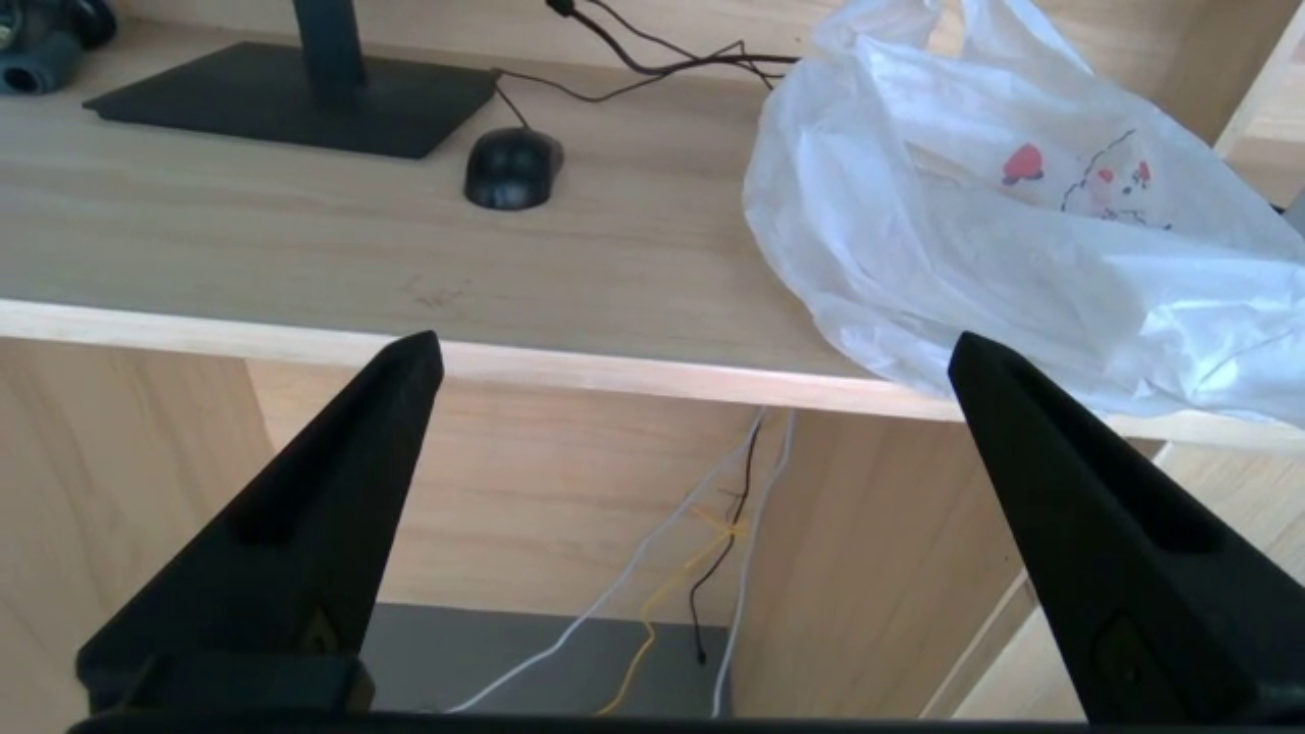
**Question:** will need to grip the black mouse, how wide is it
A) 3.0 cm
B) 5.6 cm
C) 1.6 cm
**Answer:** B

